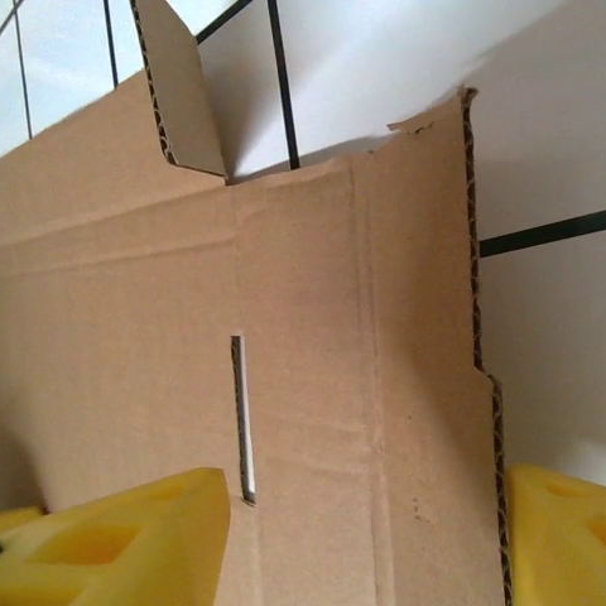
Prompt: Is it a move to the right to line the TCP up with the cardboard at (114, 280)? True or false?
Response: false

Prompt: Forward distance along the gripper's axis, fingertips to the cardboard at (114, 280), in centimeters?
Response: approximately 14.1 centimeters

